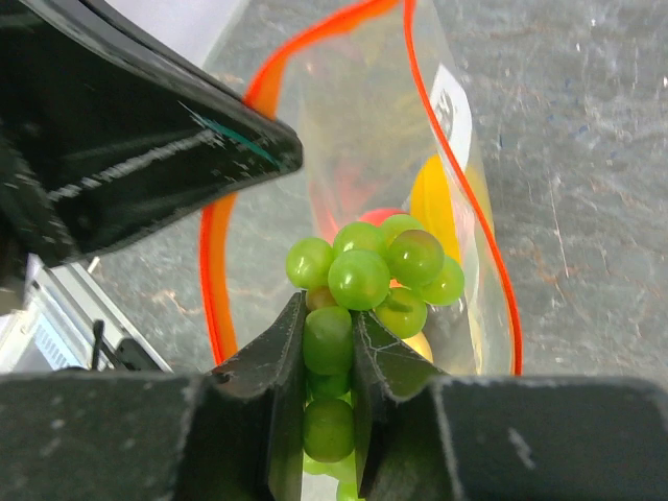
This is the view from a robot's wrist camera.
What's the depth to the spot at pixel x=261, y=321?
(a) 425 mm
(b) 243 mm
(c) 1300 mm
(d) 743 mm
(a)
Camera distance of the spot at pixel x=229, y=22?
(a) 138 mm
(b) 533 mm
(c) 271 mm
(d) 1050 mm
(b)
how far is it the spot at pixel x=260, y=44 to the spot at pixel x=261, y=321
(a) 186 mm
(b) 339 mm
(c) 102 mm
(b)
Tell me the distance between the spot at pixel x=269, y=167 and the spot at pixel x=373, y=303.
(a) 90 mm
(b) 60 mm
(b)
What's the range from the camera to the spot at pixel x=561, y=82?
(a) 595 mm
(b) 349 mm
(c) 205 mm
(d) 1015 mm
(b)
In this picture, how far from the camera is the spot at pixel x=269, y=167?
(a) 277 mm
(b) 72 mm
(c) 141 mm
(c)
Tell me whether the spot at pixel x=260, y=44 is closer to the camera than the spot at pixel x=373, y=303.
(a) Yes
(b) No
(b)
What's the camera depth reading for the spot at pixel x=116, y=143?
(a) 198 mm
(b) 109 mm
(b)
